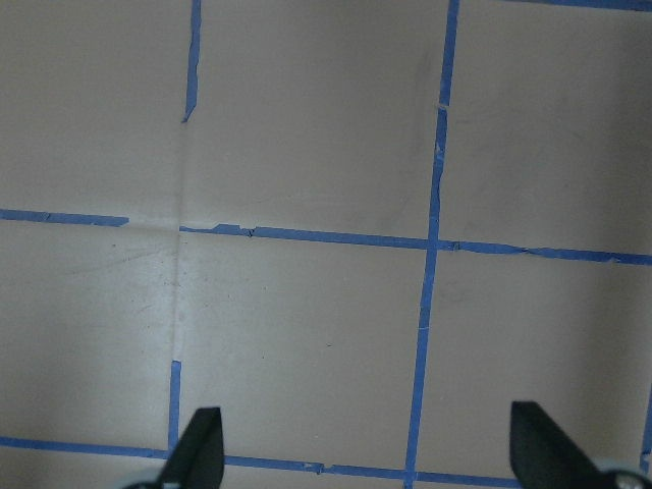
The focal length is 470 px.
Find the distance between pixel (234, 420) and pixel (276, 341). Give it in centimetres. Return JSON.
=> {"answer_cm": 9.4}
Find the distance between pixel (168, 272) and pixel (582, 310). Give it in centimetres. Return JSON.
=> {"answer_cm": 41.5}
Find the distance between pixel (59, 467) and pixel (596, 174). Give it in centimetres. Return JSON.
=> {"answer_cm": 62.4}
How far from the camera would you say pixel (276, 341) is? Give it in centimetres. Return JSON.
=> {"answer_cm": 48.1}
